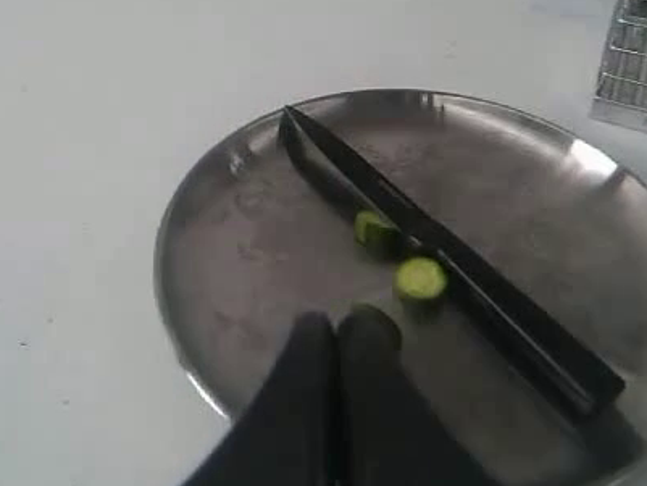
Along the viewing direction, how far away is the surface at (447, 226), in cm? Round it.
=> ~41 centimetres
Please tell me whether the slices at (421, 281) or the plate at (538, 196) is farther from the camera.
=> the plate
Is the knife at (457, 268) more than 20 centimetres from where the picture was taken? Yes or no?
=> yes
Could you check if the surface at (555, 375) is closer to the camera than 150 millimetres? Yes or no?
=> no
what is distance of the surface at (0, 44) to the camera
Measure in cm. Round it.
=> ~52 centimetres
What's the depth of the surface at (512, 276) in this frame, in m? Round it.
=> ~0.39 metres
